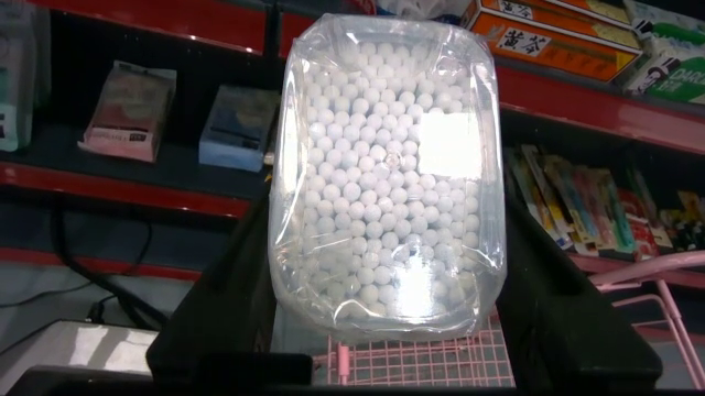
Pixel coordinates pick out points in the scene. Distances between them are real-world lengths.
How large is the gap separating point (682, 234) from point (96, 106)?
1.368 metres

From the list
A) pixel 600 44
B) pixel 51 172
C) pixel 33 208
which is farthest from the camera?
pixel 33 208

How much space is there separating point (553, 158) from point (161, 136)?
0.886 metres

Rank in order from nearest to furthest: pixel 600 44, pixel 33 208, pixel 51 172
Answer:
1. pixel 600 44
2. pixel 51 172
3. pixel 33 208

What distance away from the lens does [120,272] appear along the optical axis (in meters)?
0.963

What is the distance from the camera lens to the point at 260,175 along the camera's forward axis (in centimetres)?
71.6

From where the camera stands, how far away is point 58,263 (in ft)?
3.112

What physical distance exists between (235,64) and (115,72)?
0.233 meters

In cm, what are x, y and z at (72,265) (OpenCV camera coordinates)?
(-71.8, 16.6, 91.9)

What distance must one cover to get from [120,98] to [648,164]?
50.69 inches

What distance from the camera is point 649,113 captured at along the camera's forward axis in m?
0.412

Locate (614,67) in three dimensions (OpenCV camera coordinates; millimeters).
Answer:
(284, -144, 381)

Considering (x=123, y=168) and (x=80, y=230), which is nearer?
(x=123, y=168)

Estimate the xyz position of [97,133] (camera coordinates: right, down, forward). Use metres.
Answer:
(-0.461, -0.124, 0.648)

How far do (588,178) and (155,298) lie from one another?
1.189 metres

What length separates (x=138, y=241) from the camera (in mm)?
955

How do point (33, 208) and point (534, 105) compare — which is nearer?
point (534, 105)

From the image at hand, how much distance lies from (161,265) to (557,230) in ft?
3.220

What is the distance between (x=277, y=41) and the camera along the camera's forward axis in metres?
0.352

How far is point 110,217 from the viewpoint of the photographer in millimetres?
960

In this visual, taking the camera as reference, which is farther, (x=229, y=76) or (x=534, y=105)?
(x=229, y=76)

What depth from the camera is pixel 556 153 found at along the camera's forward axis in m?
0.909

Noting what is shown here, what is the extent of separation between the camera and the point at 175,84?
2.422 ft
